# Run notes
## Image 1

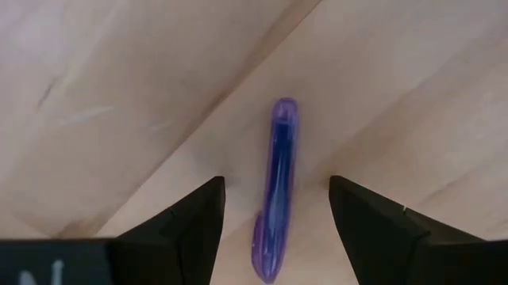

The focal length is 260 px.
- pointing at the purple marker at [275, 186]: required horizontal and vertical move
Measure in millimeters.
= 2 to the left and 1 up
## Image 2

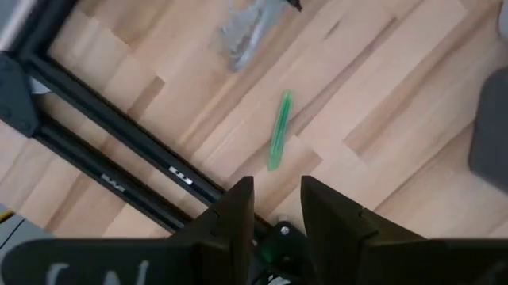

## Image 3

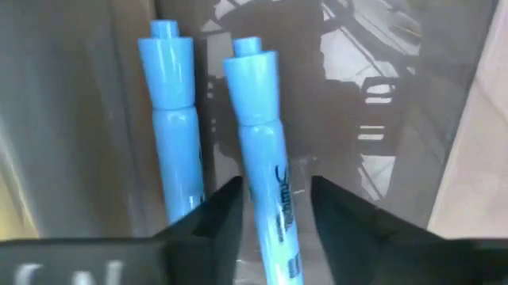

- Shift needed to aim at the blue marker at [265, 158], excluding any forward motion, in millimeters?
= 7 to the left and 21 up
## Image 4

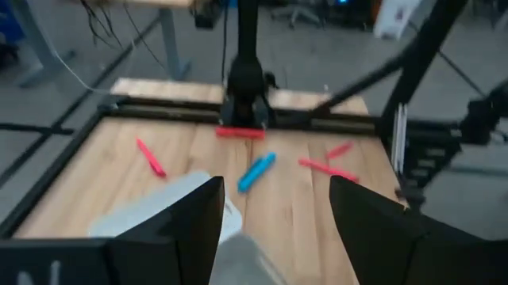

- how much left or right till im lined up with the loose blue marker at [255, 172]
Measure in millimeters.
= 12 to the left
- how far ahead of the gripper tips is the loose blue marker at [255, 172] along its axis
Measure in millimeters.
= 398
